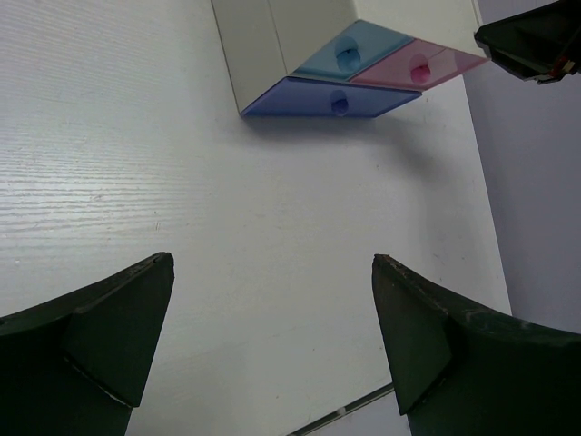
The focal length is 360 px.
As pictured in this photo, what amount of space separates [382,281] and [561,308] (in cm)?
70.9

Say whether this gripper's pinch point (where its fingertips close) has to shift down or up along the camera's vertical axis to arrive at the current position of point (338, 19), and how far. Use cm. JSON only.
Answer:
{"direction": "up", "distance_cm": 16.0}

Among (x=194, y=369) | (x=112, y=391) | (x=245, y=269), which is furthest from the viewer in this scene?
(x=245, y=269)

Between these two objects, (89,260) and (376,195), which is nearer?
(89,260)

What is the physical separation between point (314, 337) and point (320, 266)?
0.075 metres

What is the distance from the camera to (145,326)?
0.120 meters

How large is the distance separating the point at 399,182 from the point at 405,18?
26.8cm

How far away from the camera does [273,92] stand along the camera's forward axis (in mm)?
325

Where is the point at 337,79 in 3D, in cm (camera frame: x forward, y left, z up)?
(33.4, -5.0, 13.4)

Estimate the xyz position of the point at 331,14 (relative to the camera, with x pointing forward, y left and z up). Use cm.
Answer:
(25.5, -3.5, 15.0)

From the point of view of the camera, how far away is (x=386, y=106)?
46.2cm

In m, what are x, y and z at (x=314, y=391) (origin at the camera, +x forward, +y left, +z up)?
(0.360, -0.031, -0.173)

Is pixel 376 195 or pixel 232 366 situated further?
pixel 376 195

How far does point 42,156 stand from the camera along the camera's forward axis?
0.827 ft

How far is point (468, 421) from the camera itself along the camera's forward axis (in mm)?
74

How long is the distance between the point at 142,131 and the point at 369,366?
348 millimetres

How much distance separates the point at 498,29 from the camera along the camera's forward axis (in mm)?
359

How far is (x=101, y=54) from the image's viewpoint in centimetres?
29.0

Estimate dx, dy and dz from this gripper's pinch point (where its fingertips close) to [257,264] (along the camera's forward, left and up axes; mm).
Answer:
(196, 20, -25)

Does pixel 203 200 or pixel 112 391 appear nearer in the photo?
pixel 112 391

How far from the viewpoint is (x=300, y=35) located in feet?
0.919

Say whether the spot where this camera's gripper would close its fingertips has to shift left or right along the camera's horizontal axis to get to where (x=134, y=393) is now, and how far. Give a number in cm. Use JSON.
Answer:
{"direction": "left", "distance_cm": 4.2}

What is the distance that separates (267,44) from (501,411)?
0.320 meters

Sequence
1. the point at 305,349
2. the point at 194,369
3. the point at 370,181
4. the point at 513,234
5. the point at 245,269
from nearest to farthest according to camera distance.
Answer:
the point at 194,369 < the point at 245,269 < the point at 305,349 < the point at 370,181 < the point at 513,234

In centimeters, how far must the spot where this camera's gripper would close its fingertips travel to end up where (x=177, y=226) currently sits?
17.7

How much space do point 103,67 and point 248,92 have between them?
126 mm

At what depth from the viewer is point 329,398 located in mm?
371
